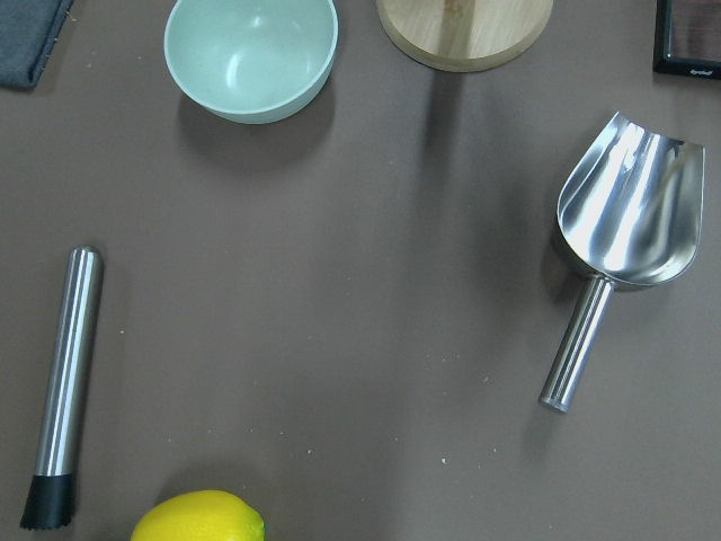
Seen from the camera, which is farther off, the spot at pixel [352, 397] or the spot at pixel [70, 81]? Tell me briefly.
The spot at pixel [70, 81], it's more distant.
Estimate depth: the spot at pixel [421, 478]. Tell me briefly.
I'd say 37.1cm.
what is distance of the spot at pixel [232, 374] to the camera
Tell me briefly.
I'd estimate 39.7cm.
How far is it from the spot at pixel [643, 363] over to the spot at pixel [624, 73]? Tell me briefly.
It's about 23.3cm.
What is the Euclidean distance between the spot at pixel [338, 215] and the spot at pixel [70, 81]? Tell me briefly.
They're about 27.5cm apart.
